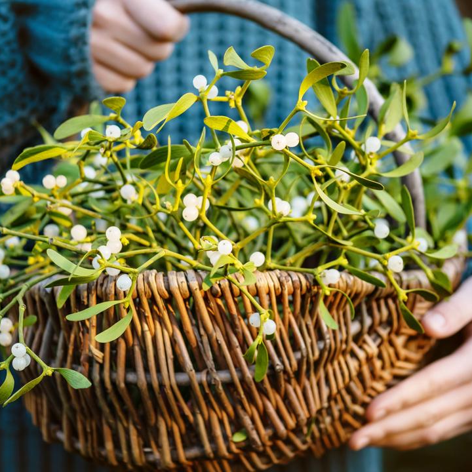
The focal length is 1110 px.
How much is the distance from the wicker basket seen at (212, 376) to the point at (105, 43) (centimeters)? 30.9 centimeters
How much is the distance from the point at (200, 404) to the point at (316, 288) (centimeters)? 11.1 centimeters
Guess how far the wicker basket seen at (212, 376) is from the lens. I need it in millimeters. 736 millimeters
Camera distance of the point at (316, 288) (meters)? 0.737 meters
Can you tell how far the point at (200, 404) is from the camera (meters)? 0.749 meters
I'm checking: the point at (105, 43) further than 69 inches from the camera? no
